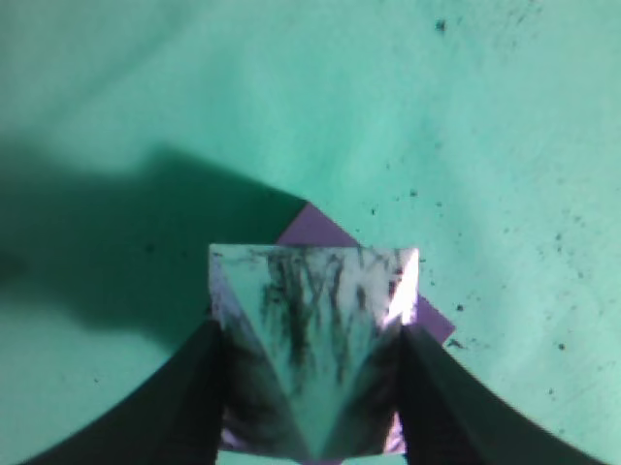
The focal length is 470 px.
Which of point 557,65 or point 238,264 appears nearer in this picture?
point 238,264

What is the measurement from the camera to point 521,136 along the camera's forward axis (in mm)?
207

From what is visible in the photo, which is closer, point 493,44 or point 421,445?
point 421,445

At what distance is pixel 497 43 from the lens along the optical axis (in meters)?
0.20

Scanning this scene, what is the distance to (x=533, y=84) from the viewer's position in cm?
20.6

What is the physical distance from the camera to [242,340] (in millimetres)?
104

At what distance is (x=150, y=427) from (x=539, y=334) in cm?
18.9

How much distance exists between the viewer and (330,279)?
0.10m

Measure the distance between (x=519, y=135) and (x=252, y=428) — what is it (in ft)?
0.54

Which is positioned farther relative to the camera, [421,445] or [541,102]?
[541,102]

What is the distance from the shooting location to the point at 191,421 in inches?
3.37

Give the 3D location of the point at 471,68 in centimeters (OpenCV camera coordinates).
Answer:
(6.8, -6.3, 20.5)

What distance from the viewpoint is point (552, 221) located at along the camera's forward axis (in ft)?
0.69

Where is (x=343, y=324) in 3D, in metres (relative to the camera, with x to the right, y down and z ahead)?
(0.007, 0.024, 0.104)

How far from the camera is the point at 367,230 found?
0.678ft

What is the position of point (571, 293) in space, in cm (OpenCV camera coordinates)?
(11.4, 3.4, 21.1)

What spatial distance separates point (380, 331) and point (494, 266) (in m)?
0.12

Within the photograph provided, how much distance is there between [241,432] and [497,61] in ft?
0.59

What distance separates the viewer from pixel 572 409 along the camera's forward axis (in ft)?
0.70

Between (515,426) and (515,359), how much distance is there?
15.4 cm

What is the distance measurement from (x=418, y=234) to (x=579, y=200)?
7.2cm
